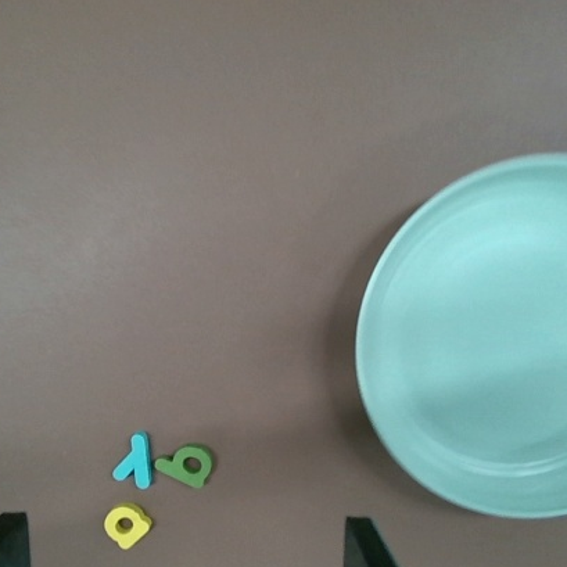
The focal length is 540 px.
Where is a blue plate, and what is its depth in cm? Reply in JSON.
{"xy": [510, 338], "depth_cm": 31.1}
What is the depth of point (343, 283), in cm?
31.6
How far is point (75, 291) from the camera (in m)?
0.326
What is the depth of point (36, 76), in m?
0.312
